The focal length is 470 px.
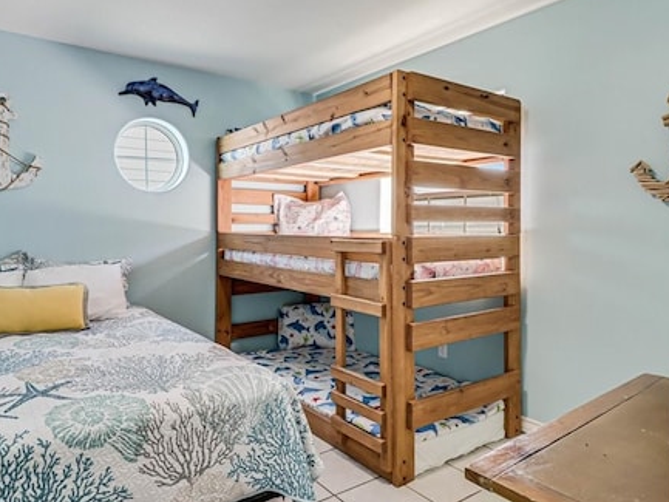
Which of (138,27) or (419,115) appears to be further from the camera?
(138,27)

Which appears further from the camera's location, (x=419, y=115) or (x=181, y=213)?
(x=181, y=213)

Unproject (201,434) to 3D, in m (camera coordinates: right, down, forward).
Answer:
(-0.46, 0.63, 1.59)

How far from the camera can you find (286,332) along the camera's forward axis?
393 cm

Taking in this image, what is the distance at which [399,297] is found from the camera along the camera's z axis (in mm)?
2210

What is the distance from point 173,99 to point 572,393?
313 centimetres

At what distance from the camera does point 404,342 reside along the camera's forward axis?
2240 mm

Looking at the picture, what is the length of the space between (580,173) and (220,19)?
2124mm

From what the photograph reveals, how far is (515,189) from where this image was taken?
271 centimetres

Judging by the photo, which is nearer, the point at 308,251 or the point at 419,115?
the point at 419,115

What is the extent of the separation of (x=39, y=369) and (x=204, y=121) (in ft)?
7.71

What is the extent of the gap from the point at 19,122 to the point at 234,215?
1605 millimetres

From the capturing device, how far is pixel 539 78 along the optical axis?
2.67 m

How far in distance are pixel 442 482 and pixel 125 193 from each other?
265 cm

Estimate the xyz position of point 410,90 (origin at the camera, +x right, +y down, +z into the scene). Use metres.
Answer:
(0.33, -0.72, 2.16)

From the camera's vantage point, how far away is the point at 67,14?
8.31ft

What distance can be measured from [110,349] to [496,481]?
71.3 inches

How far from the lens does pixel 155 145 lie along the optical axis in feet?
11.5

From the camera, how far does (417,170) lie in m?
2.22

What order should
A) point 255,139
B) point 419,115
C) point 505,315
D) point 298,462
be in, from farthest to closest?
point 255,139 → point 505,315 → point 419,115 → point 298,462

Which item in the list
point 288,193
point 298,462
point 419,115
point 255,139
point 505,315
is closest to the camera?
point 298,462

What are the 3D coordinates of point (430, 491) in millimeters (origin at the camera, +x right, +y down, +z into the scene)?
(415, 1076, 2217)

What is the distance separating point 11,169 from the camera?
2.78 meters
